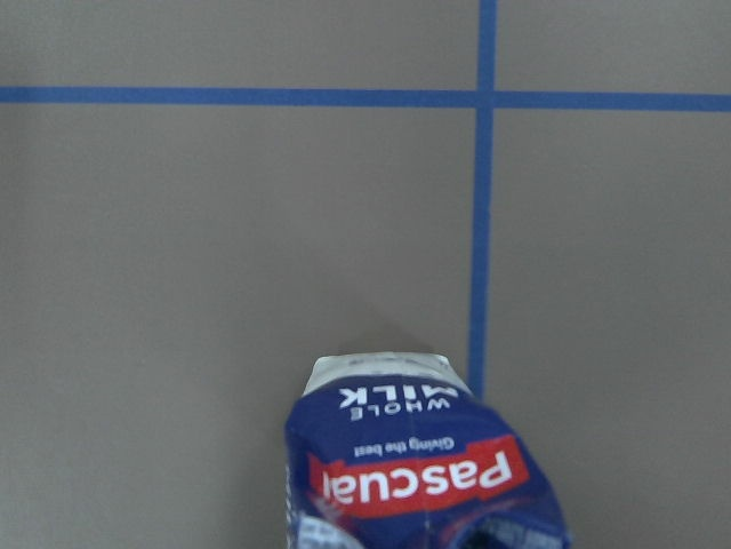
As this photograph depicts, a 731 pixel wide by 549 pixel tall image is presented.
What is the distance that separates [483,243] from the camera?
1.080 feet

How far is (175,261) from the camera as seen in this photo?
0.341 m

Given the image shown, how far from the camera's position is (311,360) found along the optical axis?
33.8 centimetres

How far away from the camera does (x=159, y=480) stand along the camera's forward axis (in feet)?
1.138

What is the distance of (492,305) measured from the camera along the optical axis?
0.331 metres

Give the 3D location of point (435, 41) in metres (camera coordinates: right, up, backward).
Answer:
(0.043, 0.145, -0.328)

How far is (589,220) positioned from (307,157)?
17.8 centimetres

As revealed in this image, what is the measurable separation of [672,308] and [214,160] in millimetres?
298

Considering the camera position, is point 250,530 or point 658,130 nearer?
point 658,130

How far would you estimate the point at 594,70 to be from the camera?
323 millimetres

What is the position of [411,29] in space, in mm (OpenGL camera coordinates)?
(28, 153, -328)

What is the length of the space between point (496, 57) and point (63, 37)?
10.86 inches

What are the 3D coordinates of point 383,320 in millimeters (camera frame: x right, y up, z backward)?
(11, -27, -335)

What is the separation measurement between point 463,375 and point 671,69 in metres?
0.225

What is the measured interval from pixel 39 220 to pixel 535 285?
32.1cm

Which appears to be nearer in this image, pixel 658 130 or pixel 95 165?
pixel 658 130

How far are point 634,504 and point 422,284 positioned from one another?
7.52 inches

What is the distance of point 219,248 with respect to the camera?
0.339 m

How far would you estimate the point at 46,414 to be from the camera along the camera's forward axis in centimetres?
35.0

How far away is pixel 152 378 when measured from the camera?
1.129 ft
